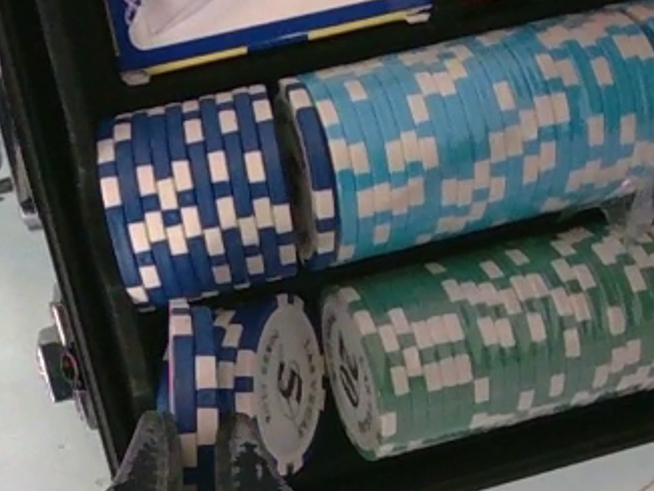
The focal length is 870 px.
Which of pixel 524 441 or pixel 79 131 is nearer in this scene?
pixel 79 131

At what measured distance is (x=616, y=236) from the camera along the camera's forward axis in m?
0.194

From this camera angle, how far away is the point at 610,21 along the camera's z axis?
0.185 metres

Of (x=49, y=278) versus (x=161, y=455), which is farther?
(x=49, y=278)

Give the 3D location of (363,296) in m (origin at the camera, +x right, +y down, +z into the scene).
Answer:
(0.007, 0.011, 0.180)

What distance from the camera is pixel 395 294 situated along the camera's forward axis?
0.181 metres

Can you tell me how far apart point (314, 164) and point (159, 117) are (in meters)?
0.031

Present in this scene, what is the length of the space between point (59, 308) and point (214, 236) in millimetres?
36

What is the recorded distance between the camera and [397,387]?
0.569ft

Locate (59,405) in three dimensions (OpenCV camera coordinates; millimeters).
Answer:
(-65, 39, 203)

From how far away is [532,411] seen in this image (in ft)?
0.616

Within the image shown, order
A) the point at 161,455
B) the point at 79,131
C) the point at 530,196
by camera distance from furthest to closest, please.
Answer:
the point at 530,196, the point at 79,131, the point at 161,455

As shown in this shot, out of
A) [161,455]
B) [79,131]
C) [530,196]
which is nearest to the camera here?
[161,455]

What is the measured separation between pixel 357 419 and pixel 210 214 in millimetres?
57

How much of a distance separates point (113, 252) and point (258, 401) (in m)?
0.039

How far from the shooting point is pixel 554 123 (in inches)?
6.89

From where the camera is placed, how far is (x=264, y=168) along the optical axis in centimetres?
16.2

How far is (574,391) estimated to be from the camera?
18.7cm

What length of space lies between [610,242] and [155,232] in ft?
0.317

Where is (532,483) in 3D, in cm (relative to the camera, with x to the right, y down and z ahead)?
(5.5, 6.5, 23.9)

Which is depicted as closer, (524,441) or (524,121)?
(524,121)

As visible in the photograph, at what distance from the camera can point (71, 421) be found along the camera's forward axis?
0.204m

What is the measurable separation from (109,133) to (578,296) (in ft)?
0.326
